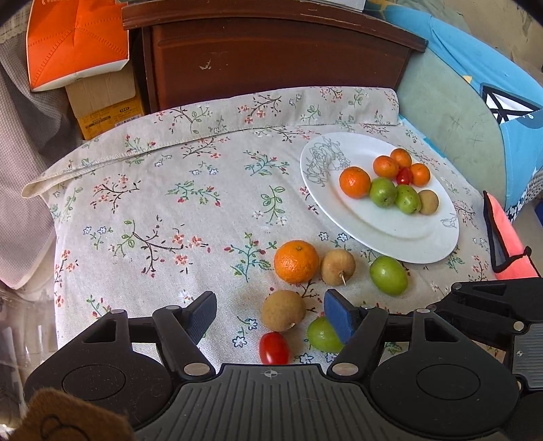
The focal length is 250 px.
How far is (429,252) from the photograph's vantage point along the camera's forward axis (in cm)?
21.2

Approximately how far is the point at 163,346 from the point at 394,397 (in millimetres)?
69

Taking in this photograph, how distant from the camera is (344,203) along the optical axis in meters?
0.240

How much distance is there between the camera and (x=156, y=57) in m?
0.221

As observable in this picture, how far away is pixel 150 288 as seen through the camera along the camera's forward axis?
17.5 cm

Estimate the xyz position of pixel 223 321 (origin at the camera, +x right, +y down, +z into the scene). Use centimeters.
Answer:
(-3.5, 6.1, 17.0)

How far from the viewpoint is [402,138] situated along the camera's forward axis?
0.372 metres

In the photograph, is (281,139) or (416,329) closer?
(416,329)

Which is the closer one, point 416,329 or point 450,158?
point 416,329

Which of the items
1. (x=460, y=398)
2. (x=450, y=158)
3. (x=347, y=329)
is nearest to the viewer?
(x=460, y=398)

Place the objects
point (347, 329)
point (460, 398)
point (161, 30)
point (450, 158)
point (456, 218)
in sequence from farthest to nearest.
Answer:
point (450, 158) → point (456, 218) → point (161, 30) → point (347, 329) → point (460, 398)

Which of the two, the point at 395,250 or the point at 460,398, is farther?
the point at 395,250

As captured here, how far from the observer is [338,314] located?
0.377ft

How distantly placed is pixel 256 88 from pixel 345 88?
0.467 feet

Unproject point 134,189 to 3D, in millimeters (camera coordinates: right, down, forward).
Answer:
(-139, -45, 226)

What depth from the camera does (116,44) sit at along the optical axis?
228mm

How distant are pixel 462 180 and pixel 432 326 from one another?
393 millimetres

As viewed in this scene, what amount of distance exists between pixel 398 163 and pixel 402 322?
10.10 inches

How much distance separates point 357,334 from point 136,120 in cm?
31.1

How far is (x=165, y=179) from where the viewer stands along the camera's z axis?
240mm

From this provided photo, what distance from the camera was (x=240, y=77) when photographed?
0.940 feet

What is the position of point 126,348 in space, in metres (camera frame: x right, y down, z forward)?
(-0.046, 0.035, 0.064)

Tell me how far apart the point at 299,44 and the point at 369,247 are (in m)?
0.282
